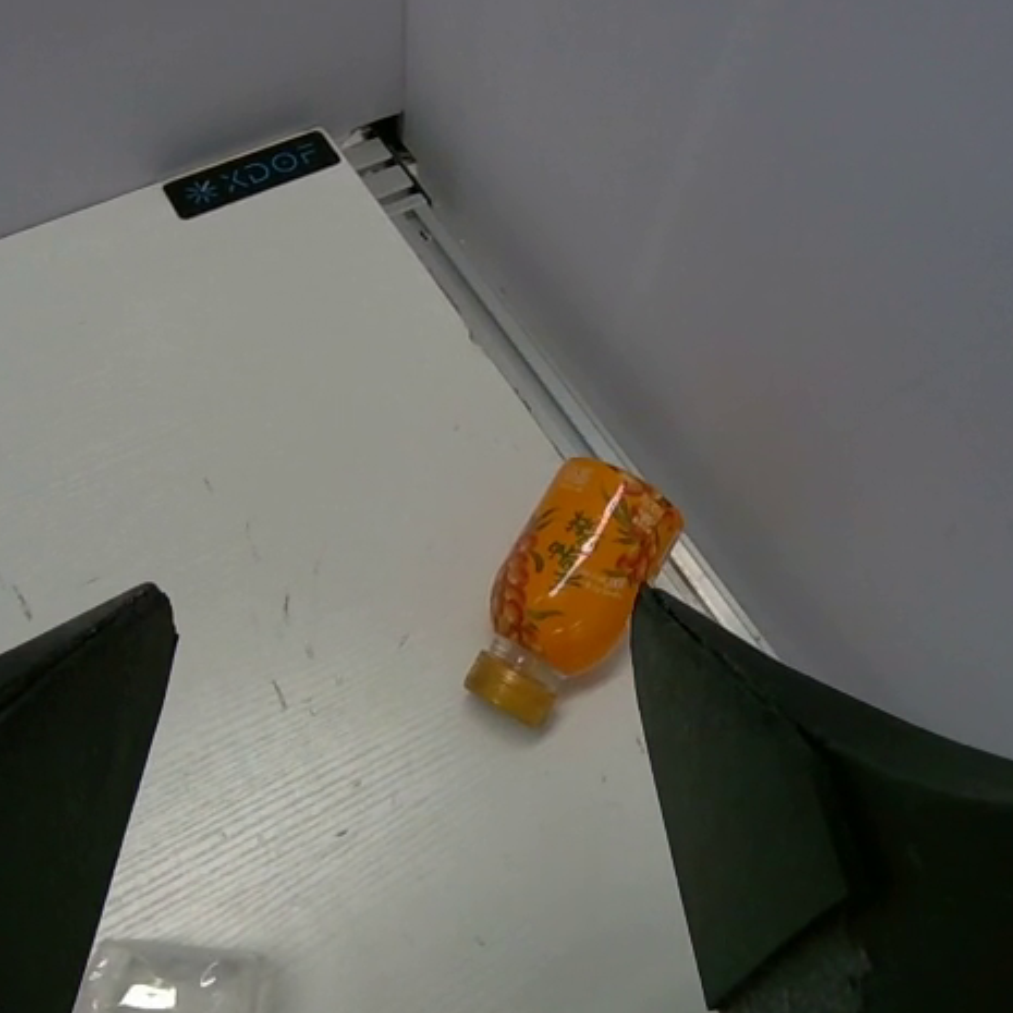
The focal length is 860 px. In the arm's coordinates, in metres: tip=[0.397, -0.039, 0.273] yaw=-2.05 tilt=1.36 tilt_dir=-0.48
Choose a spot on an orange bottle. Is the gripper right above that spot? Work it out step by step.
Orange bottle: at (597, 539)
Going straight down, the gripper lands at: (407, 818)
Error right in the image ≈ 0.079 m
Error up in the image ≈ 0.106 m
Image right, in the arm's axes = (cos(yaw), sin(yaw)) = (cos(-2.05), sin(-2.05)) = (-0.461, -0.887)
Image up, in the arm's axes = (-sin(yaw), cos(yaw)) = (0.887, -0.461)
Move = error right × image right + error up × image up = 0.079 × (-0.461, -0.887) + 0.106 × (0.887, -0.461) = (0.058, -0.119) m
Target = tip + move = (0.397, -0.039) + (0.058, -0.119) = (0.455, -0.158) m
Distance to move = √(0.058² + (-0.119)²) = 0.132 m
Lined up (within 0.02 m)? 0.132 ≥ 0.02, so no
